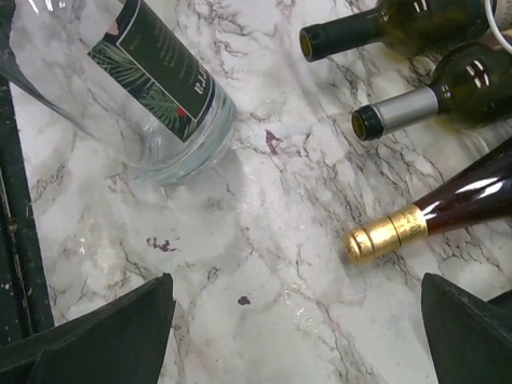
Input: Suppose the picture is mirrored top-to-bottom. Is the wine bottle located at (158, 76) then to the right or left of the gold cap located at (384, 235)?
Output: Left
Input: If I tell a helper to swap the wine bottle located at (158, 76) with the gold cap located at (384, 235), in which direction would they carry the wine bottle located at (158, 76) across the image, left or right?
Output: Right
